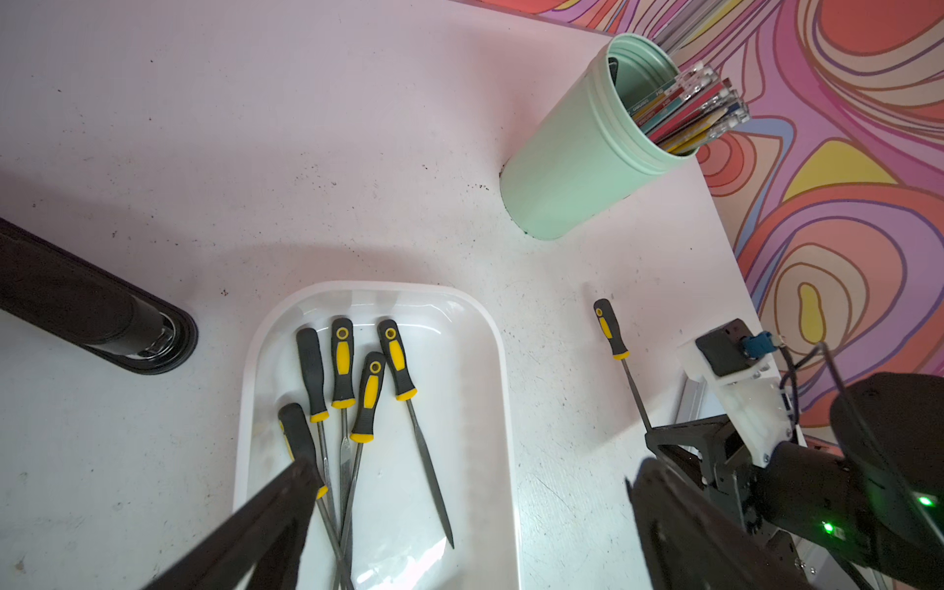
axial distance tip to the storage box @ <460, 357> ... 17.3 centimeters.
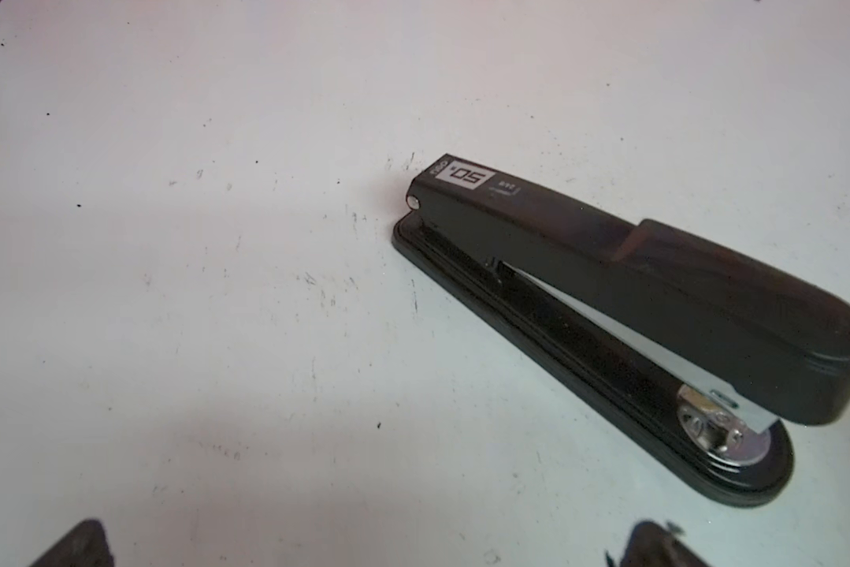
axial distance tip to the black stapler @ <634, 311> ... 7.3 centimeters.
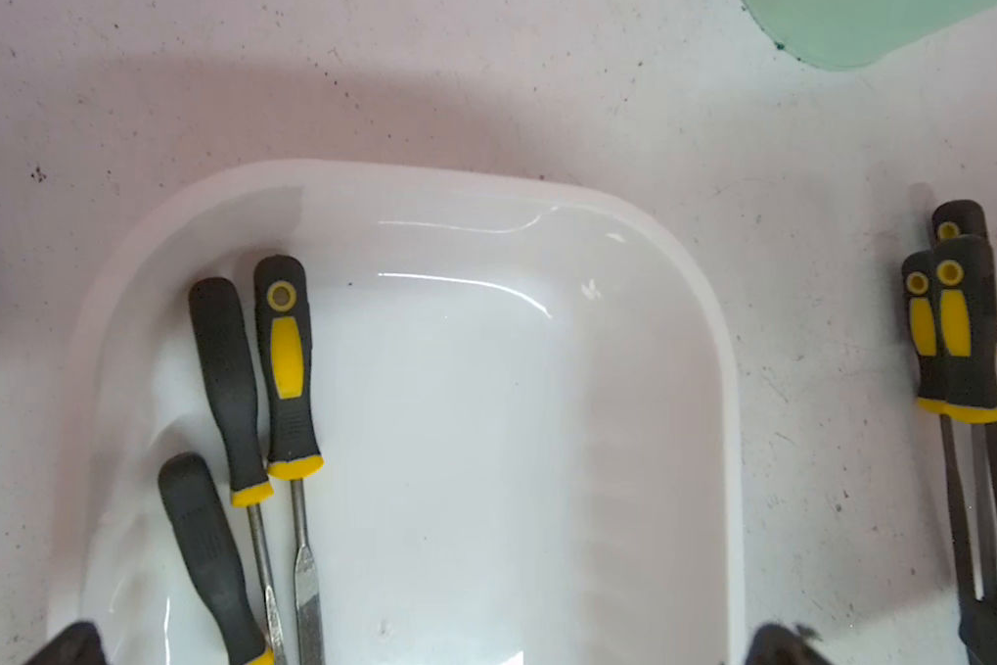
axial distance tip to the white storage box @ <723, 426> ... 8.2 centimeters.
